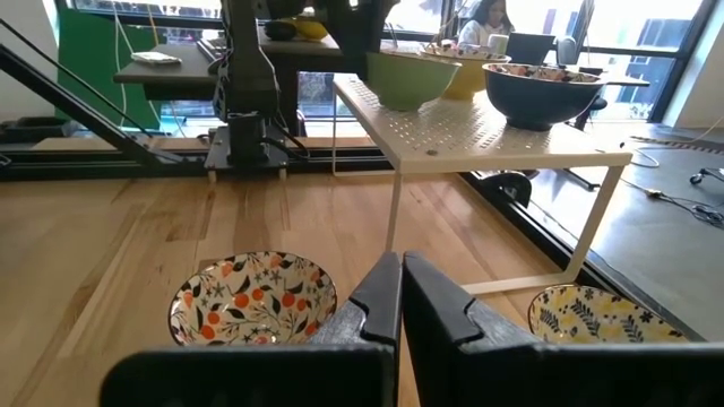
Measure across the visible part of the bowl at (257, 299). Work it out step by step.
True size ≈ 12.2 cm
Edges: (172, 299), (336, 296)
Size in the image = √((336 − 172)² + (299 − 296)²) = 164 px
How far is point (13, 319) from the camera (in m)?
0.31
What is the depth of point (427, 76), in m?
0.36
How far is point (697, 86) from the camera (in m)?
3.73
